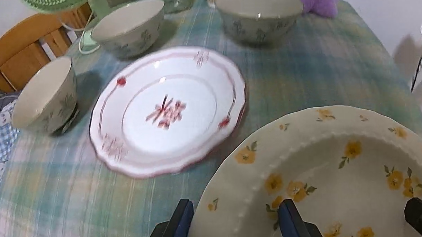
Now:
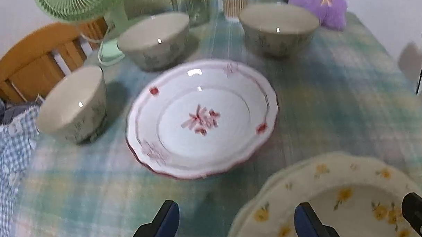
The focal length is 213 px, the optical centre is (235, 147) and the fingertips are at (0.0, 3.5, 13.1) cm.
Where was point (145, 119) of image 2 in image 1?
[109, 111]
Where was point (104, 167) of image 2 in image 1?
[72, 160]
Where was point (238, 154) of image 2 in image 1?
[195, 151]
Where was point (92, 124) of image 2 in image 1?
[61, 117]
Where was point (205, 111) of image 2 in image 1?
[171, 103]
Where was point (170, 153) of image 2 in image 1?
[130, 147]
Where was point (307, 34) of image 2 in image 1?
[288, 19]
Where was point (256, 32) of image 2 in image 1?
[232, 17]
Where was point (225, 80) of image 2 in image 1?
[195, 69]
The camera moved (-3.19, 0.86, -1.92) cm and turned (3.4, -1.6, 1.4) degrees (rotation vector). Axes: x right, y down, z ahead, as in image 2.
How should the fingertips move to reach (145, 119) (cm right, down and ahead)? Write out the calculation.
Same point in image 1: (109, 111)
Lens distortion: too large to triangulate
Depth ≈ 24.3 cm
Right of the camera ≈ -11.0 cm
Down from the camera ≈ -3.5 cm
From the fingertips = (right, down, depth) - fingertips = (-11.0, -3.5, 24.3) - (0.0, 3.5, 13.1) = (-11.0, -7.0, 11.2) cm
Is that point where the fingertips would close? no
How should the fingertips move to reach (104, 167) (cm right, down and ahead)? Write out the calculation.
Same point in image 1: (72, 160)
Lens distortion: too large to triangulate
Depth ≈ 23.5 cm
Right of the camera ≈ -16.7 cm
Down from the camera ≈ 2.5 cm
From the fingertips = (right, down, depth) - fingertips = (-16.7, 2.5, 23.5) - (0.0, 3.5, 13.1) = (-16.7, -1.0, 10.4) cm
Is that point where the fingertips would close? no
